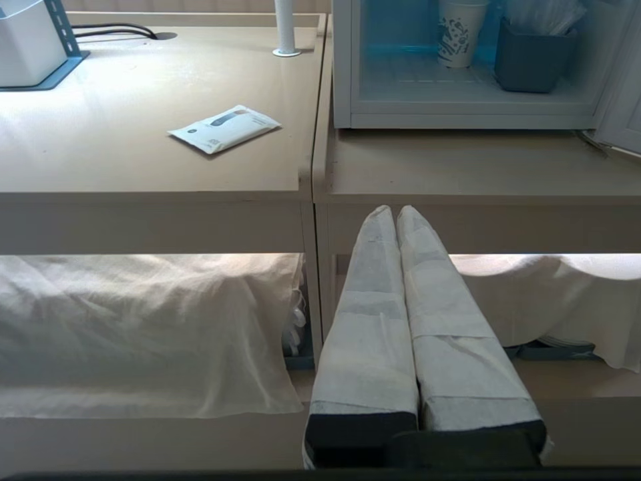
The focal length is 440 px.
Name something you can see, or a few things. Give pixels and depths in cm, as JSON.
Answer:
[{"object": "beige table", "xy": [96, 161], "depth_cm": 57.7}]

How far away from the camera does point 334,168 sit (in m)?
0.549

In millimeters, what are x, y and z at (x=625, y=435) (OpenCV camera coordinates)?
(697, 446, 928)

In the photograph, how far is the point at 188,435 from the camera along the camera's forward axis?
934 millimetres

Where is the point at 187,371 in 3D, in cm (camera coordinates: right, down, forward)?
(-25.3, 25.3, 85.7)

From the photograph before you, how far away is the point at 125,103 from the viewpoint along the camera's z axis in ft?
2.336

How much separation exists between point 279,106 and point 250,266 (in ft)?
0.959

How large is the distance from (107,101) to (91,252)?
270mm

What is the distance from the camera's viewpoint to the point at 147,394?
0.871 m

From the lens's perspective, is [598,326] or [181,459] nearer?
[598,326]

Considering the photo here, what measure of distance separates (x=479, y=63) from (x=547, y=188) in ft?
0.843

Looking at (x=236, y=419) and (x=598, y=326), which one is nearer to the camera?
(x=598, y=326)

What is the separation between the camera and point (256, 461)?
3.358 feet

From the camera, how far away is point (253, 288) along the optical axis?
31.83 inches

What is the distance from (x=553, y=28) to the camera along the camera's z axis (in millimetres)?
534

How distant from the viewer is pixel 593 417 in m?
0.873

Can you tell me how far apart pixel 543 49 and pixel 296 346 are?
66.2 cm
